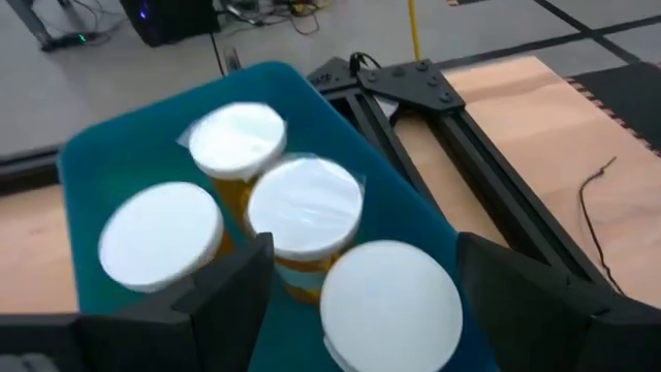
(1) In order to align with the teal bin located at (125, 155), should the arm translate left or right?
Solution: left
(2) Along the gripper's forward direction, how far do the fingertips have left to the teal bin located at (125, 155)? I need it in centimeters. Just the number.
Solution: 9.0
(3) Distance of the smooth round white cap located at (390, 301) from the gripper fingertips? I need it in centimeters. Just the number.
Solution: 1.9
